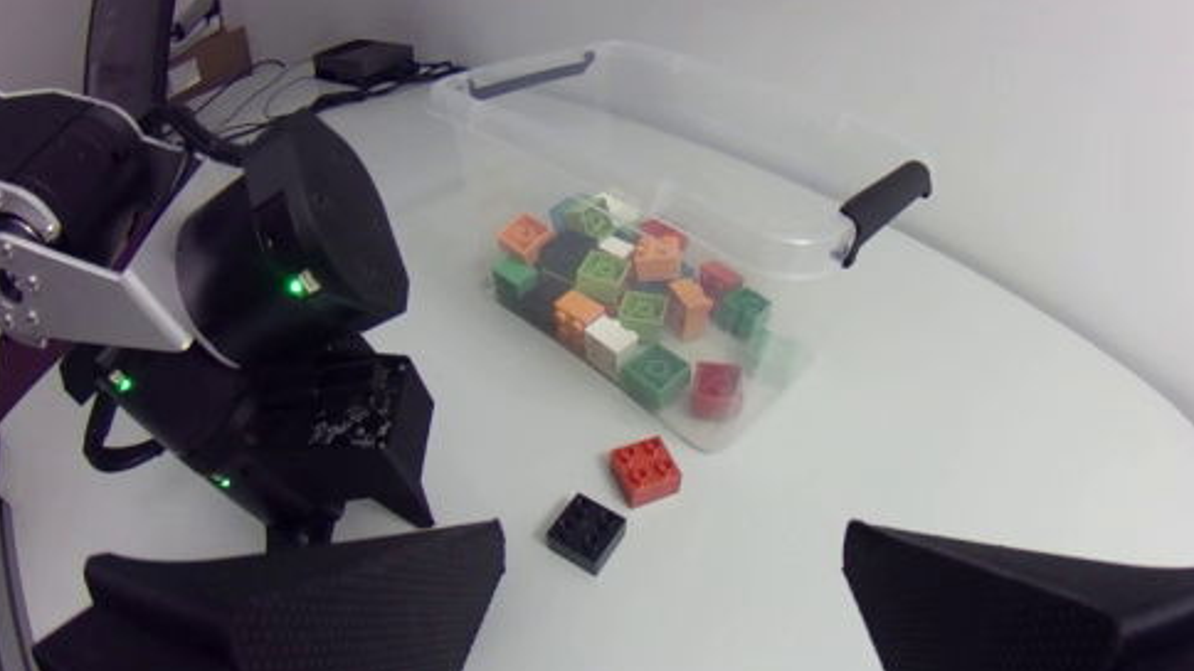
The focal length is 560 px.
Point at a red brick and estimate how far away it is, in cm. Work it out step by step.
Pixel: (642, 472)
Opposite edges: (614, 482), (674, 460)
Apparent span = √((674 - 614)² + (482 - 460)²) = 64 px
Physical span ≈ 3.7 cm
Distance from the camera = focal length · physical span / apparent span = 560 · 3.7 / 64 = 32.4 cm
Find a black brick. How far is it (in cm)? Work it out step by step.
Pixel: (585, 531)
Opposite edges: (558, 516), (613, 549)
Apparent span = √((613 - 558)² + (549 - 516)²) = 64 px
Physical span ≈ 3.4 cm
Distance from the camera = focal length · physical span / apparent span = 560 · 3.4 / 64 = 29.8 cm
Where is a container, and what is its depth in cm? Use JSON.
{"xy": [652, 87], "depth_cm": 40.2}
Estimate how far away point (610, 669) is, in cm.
25.6
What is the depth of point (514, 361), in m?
0.387
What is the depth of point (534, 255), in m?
0.350
